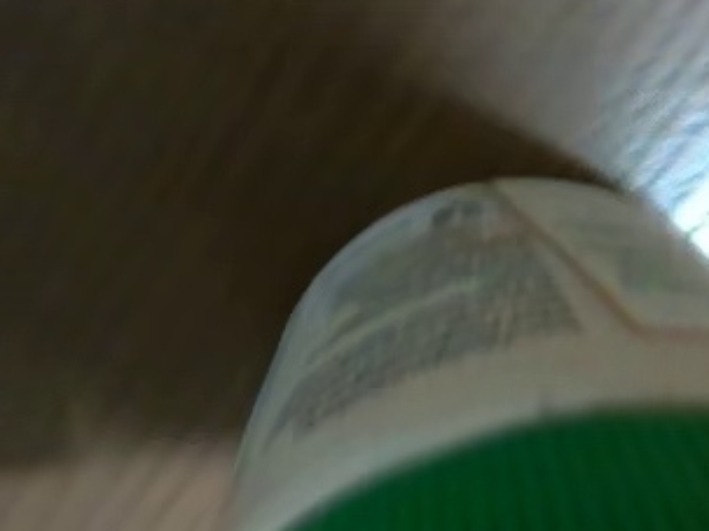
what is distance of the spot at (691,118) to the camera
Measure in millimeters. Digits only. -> 97
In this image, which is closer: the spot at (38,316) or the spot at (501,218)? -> spot at (501,218)
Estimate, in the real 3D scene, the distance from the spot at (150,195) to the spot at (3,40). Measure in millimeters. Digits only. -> 24
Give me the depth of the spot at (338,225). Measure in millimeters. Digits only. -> 103
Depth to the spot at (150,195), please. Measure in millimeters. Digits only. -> 103
